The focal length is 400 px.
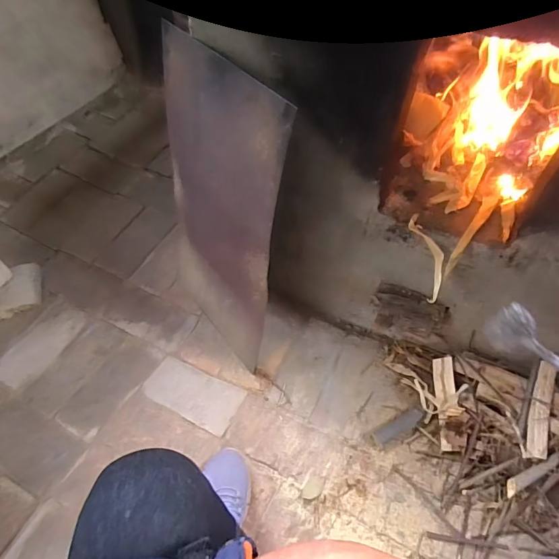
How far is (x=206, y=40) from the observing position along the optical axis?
60.1 centimetres

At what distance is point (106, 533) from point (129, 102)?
158.2 cm

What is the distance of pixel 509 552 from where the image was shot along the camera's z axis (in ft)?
2.199

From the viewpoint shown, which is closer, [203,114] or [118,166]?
[203,114]

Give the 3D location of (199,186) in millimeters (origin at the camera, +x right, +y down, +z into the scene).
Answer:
(-148, -171, 750)

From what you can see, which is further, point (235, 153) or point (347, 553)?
point (235, 153)

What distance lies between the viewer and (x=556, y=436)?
66.1 cm

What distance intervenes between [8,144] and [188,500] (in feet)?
4.514

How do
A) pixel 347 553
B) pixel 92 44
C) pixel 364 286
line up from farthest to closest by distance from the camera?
1. pixel 92 44
2. pixel 364 286
3. pixel 347 553

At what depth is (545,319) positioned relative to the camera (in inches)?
26.32

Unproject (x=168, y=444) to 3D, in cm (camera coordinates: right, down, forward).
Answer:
(-21.5, 32.1, 78.7)

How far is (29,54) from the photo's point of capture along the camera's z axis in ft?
4.138

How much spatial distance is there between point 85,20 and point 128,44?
14.4 centimetres

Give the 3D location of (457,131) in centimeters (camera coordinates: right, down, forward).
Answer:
(32.0, -26.6, 72.8)

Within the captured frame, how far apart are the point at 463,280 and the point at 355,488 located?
0.424m

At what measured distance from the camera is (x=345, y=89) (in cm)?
56.4

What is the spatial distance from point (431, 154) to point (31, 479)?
0.951 m

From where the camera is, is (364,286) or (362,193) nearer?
(362,193)

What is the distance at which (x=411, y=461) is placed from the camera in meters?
0.762

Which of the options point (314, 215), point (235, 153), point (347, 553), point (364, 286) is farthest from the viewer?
point (364, 286)

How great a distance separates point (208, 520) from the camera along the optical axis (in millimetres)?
312

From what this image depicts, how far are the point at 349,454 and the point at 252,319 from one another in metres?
0.321

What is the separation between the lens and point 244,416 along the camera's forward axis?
83.2 cm
